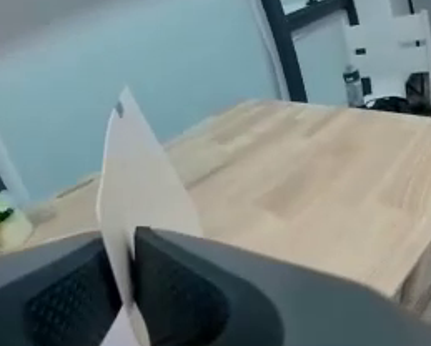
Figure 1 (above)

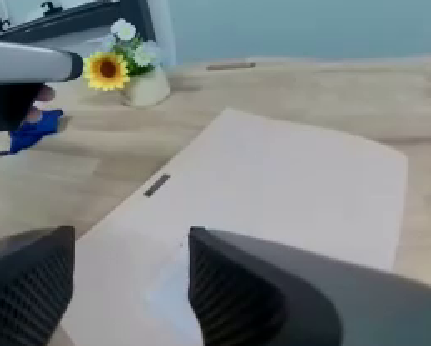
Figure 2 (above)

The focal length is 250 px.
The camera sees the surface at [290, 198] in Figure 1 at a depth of 45.2 cm.
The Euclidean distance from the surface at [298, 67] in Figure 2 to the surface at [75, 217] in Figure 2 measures 55.9 cm.
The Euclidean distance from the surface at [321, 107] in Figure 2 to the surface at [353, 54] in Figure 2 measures 65.3 cm.
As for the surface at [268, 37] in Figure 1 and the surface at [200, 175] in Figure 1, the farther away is the surface at [268, 37] in Figure 1.
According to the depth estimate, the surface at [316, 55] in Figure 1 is 166.1 cm from the camera.
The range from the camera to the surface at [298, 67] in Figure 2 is 57.1 cm.
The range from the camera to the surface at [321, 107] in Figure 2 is 45.9 cm.
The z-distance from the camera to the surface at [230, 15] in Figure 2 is 83.8 cm.
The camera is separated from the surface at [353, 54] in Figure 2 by 90.6 cm.
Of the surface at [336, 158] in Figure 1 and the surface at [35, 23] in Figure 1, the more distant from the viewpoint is the surface at [35, 23] in Figure 1.
